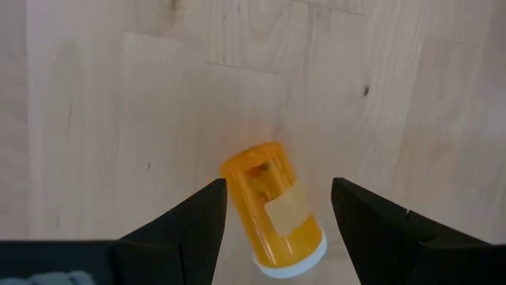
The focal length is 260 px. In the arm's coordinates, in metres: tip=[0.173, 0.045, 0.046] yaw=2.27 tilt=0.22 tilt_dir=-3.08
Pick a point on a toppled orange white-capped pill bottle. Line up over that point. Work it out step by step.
Toppled orange white-capped pill bottle: pixel (275, 210)
Going straight down, the gripper lands at: (267, 169)
Gap right in the picture ≈ 0.003 m
Gap up in the picture ≈ -0.021 m
Picture right, in the arm's axes = (cos(yaw), sin(yaw)) = (cos(2.27), sin(2.27)) = (-0.644, 0.765)
Picture up, in the arm's axes = (-sin(yaw), cos(yaw)) = (-0.765, -0.644)
Move = gap right * picture right + gap up * picture up = 0.003 * (-0.644, 0.765) + (-0.021) * (-0.765, -0.644) = (0.014, 0.016) m
Goal = tip + move = (0.173, 0.045) + (0.014, 0.016) = (0.187, 0.061) m
Distance to move = sqrt(0.014^2 + 0.016^2) = 0.021 m
Lined up before the move (within 0.02 m)? 0.021 >= 0.02, so no
